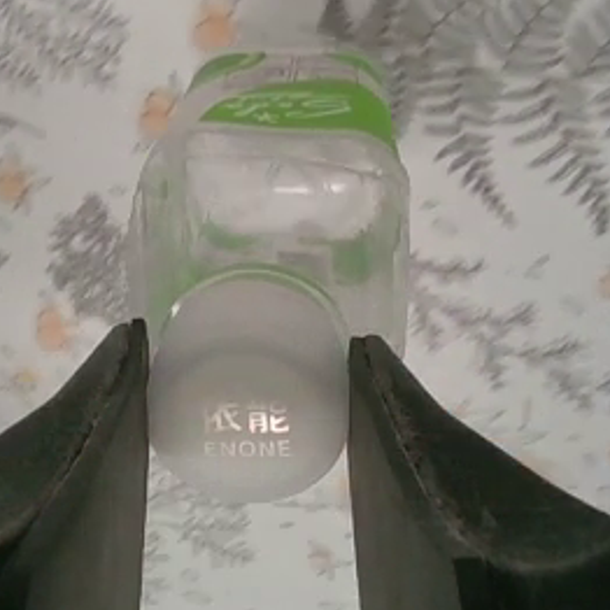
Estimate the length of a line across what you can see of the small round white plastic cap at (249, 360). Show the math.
True size ≈ 3.6 cm
Edge pixels: (249, 273), (249, 501)
Apparent size = 501 - 273 = 228 px
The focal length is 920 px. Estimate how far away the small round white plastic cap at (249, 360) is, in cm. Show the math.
Depth = focal length * true size / apparent size = 920 * 3.6 / 228 = 14.5 cm
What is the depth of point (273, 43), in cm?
29.7
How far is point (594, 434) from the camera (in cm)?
32.5
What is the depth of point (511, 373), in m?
0.323
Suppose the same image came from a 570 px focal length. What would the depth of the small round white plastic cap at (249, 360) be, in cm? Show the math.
Depth = focal length * true size / apparent size = 570 * 3.6 / 228 = 9.0 cm
